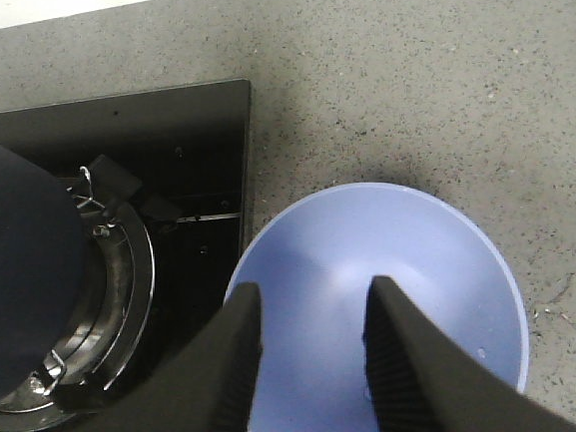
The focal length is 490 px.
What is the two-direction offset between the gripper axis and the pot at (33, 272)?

Left: 14.4 centimeters and down: 6.2 centimeters

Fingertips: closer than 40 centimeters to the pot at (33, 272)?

Yes

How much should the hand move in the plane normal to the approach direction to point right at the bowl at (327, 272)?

Right: 0.9 centimeters and down: 9.2 centimeters

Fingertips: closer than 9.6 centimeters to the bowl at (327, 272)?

No

